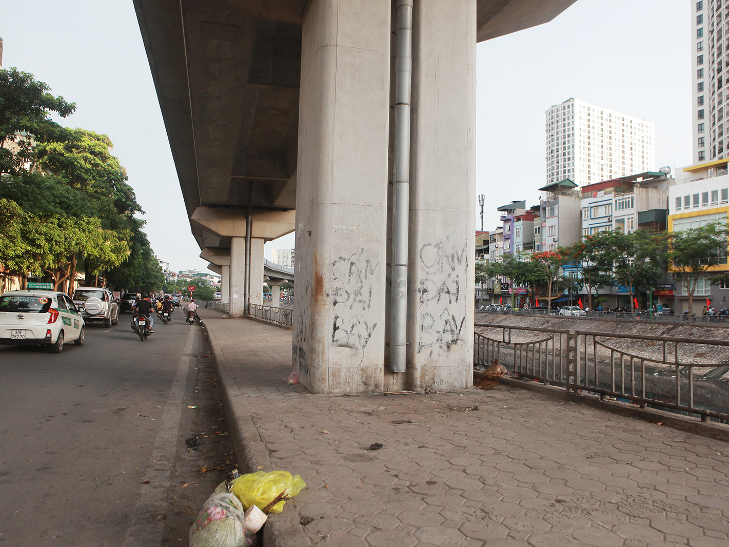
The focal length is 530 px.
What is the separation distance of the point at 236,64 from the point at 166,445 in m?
10.6

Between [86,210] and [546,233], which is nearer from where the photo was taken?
[86,210]

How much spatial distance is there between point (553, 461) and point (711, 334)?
28359 millimetres

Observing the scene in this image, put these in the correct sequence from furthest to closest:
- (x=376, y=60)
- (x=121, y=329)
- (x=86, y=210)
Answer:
(x=86, y=210)
(x=121, y=329)
(x=376, y=60)

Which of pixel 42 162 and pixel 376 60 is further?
pixel 42 162

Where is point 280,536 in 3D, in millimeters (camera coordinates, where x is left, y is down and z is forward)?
(449, 1412, 2847)

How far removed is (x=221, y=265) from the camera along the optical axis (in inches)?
2877

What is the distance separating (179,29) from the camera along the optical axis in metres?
11.4

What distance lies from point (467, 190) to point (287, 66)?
24.7 ft

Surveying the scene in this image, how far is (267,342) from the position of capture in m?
16.6

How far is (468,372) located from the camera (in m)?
7.69

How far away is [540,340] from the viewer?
807 cm

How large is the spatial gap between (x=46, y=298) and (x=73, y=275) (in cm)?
2679

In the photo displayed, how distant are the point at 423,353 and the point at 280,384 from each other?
2.23 meters

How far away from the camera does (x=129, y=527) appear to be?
11.1 feet

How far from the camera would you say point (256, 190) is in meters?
32.1

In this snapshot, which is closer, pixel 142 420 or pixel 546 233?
pixel 142 420

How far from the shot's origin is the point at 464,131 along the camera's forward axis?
783 centimetres

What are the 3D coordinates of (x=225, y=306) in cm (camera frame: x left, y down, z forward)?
(1275, 298, 4856)

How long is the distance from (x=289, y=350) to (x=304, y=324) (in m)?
6.76

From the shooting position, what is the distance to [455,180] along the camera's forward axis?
772 centimetres

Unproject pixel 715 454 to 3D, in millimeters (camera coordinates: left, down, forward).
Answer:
(-3019, 1560, 4579)

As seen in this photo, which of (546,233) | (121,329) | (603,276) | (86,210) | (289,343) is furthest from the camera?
(546,233)
